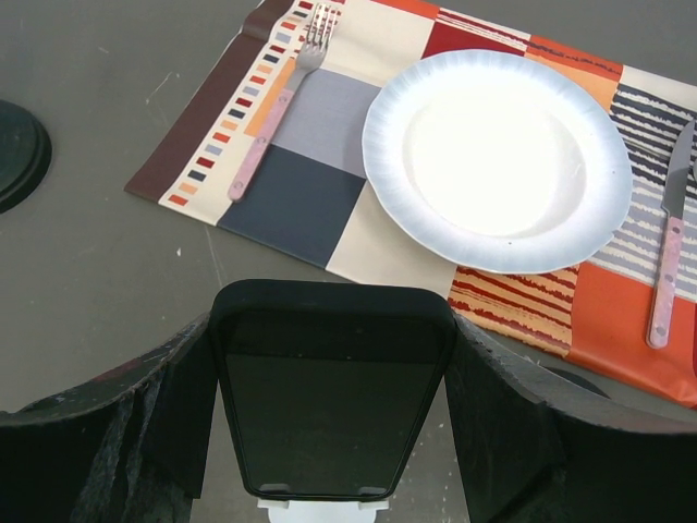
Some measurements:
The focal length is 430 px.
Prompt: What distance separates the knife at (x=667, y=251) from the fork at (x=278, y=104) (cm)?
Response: The distance is about 34.4 cm.

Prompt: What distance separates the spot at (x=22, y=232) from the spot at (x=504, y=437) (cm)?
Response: The distance is about 37.4 cm.

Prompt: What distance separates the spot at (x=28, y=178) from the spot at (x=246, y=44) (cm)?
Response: The distance is about 22.3 cm.

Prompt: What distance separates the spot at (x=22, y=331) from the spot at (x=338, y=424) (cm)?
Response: The distance is about 26.4 cm.

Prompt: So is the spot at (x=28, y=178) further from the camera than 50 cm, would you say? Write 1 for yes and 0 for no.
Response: 0

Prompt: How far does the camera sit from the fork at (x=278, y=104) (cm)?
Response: Depth: 37.1 cm.

